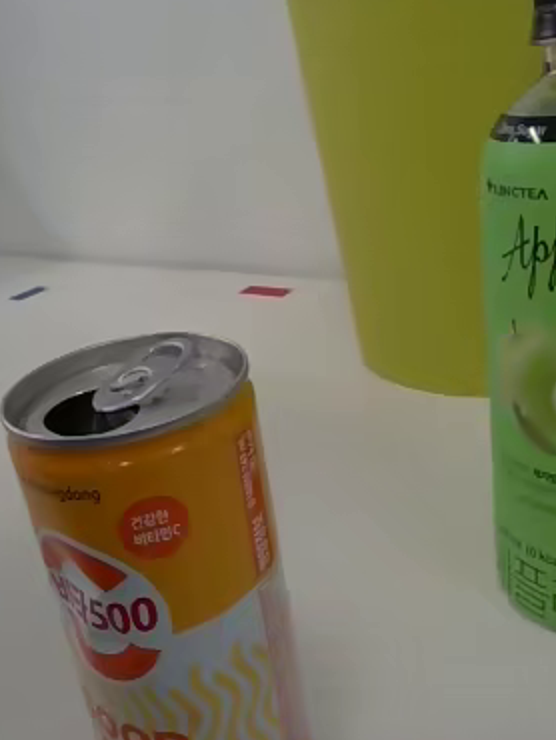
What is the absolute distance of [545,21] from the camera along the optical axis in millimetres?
205

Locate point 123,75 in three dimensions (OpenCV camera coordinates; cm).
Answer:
(-14.1, -26.9, 70.1)

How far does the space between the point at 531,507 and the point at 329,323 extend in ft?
1.076

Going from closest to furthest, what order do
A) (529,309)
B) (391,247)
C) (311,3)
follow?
(529,309), (311,3), (391,247)

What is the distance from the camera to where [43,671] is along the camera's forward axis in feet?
0.926

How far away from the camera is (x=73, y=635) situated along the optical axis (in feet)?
0.555

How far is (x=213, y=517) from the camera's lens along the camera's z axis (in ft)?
0.498

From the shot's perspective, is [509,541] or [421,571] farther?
[421,571]

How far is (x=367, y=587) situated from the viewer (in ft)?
0.983

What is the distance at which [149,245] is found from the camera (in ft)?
2.530

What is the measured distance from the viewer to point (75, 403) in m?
0.159

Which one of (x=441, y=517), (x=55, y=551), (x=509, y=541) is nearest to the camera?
(x=55, y=551)

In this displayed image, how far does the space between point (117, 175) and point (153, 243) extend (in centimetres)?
7.4

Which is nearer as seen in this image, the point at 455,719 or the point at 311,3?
the point at 455,719

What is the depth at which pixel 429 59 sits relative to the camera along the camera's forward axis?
351mm

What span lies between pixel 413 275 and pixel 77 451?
11.64 inches

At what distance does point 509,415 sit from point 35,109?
689 mm

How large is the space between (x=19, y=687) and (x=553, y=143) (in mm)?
246

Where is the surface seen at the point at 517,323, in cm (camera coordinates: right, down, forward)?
(6.9, -1.4, 22.6)

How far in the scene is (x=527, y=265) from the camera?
0.709ft

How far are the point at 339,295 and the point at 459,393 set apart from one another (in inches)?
8.16

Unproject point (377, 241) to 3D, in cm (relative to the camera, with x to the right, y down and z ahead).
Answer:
(5.3, -6.9, 41.7)

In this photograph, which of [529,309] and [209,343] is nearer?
[209,343]
